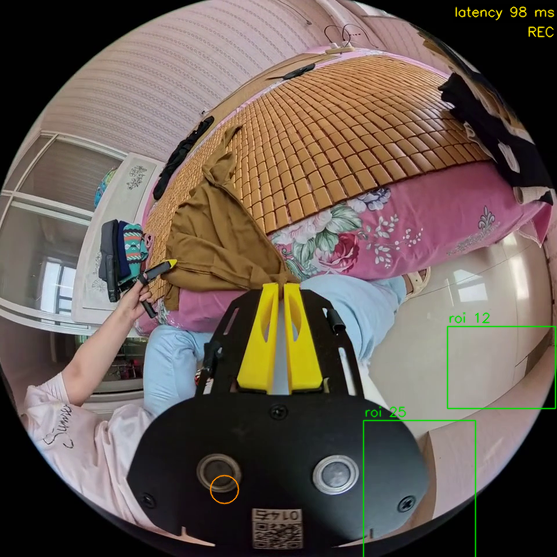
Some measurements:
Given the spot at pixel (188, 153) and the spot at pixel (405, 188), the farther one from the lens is the spot at pixel (188, 153).
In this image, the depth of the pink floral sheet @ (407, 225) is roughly 205 millimetres.
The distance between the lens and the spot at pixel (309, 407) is 44 millimetres.
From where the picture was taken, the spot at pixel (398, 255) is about 230 millimetres away.
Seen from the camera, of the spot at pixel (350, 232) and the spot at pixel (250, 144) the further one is the spot at pixel (250, 144).
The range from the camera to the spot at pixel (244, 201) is 398 millimetres.
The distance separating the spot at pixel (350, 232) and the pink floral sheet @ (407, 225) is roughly 98 millimetres.
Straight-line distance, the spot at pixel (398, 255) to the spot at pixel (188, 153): 1621 millimetres.
